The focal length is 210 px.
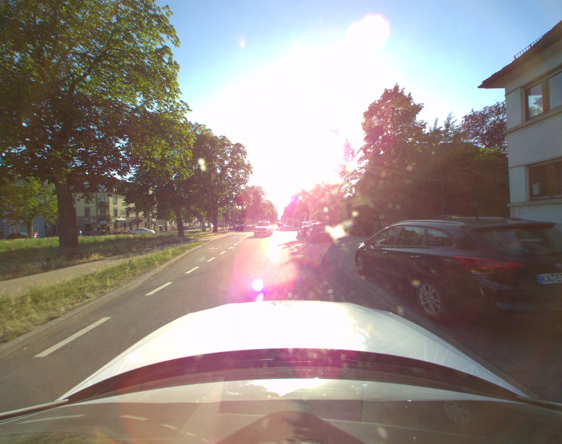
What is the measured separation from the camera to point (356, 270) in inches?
249

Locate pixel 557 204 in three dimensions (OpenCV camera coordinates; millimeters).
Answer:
(9332, -551, 7195)

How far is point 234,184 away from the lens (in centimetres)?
2682

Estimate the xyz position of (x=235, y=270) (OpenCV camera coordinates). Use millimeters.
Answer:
(-1593, 1575, 6715)

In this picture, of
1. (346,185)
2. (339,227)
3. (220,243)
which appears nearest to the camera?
(220,243)

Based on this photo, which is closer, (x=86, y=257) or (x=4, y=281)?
(x=4, y=281)

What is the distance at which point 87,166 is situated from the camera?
963 centimetres

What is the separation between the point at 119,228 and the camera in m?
61.0

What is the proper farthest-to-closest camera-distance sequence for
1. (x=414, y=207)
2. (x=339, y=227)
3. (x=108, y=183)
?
(x=339, y=227) > (x=414, y=207) > (x=108, y=183)

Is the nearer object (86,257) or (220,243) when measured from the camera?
(86,257)

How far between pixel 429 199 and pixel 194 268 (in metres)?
14.8

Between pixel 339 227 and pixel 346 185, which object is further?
pixel 346 185

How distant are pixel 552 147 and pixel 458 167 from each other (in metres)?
5.80

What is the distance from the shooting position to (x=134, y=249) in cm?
1156

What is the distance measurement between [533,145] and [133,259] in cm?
1552

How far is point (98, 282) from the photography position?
5202mm

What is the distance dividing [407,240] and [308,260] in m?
4.59

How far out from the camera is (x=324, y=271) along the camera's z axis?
6.56 meters

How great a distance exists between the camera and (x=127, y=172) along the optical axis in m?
11.2

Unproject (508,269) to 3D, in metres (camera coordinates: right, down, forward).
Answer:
(2.55, 0.55, 2.40)

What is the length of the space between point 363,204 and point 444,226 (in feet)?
42.5

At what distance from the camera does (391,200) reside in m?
14.3

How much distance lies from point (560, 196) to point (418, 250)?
8.29m
